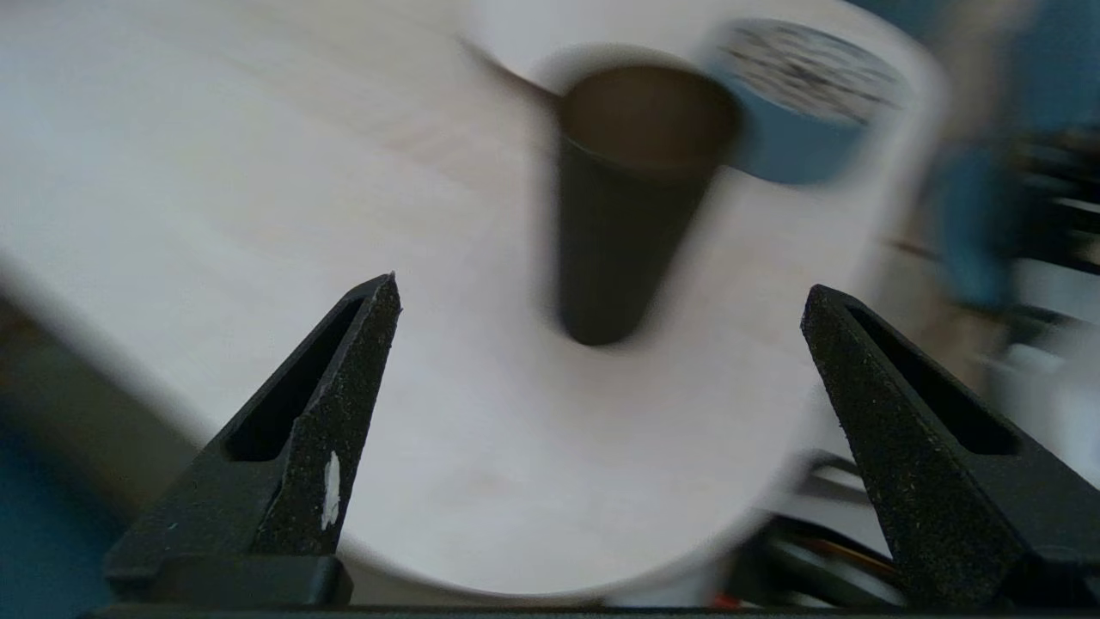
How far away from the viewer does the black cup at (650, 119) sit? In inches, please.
Maybe 9.3 inches.
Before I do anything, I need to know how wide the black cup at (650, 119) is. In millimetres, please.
About 57 millimetres, judging by the image.
